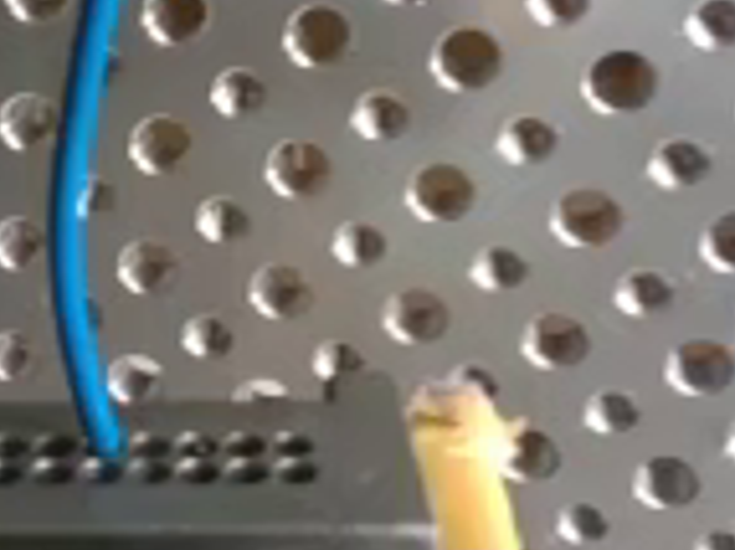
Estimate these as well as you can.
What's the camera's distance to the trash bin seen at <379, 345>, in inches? Trash bin not found
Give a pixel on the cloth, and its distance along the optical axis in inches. No cloth in view
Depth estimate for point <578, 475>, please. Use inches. 9.5
